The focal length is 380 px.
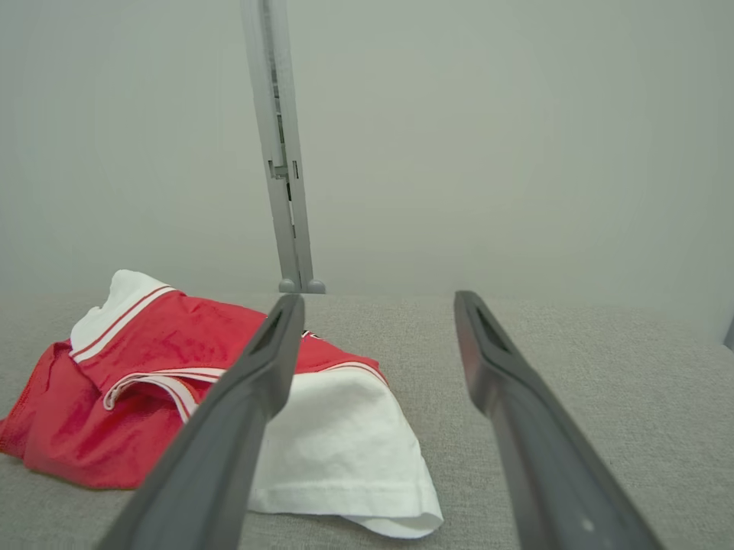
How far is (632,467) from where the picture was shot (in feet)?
0.82

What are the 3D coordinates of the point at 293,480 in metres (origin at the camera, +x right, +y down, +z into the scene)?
(-0.045, 0.128, 0.232)

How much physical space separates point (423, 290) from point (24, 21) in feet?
3.23

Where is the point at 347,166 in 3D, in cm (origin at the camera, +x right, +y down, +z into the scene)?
(-3.9, -21.7, 75.7)

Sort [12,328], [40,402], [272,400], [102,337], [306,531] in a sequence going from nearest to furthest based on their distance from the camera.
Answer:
[272,400]
[306,531]
[40,402]
[102,337]
[12,328]

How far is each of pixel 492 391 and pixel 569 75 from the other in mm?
763

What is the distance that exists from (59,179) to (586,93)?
1.11 meters

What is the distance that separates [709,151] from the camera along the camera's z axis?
26.78 inches

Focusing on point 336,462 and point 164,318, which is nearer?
point 336,462

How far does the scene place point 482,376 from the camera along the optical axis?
0.09 metres

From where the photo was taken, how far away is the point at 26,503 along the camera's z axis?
9.37 inches

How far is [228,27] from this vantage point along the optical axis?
67.7 cm

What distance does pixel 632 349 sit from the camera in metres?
0.38

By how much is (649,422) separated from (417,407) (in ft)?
0.59

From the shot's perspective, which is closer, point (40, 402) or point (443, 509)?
point (443, 509)

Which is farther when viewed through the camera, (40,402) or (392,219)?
(392,219)

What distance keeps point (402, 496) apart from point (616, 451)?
164 mm

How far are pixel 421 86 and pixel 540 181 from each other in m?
0.29

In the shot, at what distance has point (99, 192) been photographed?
0.83 metres

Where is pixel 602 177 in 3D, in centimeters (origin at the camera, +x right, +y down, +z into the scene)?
(45.3, -18.7, 71.8)

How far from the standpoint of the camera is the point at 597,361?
0.36 metres

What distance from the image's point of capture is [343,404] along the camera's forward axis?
236mm

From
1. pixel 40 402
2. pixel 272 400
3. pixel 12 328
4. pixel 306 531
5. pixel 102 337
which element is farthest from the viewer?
pixel 12 328
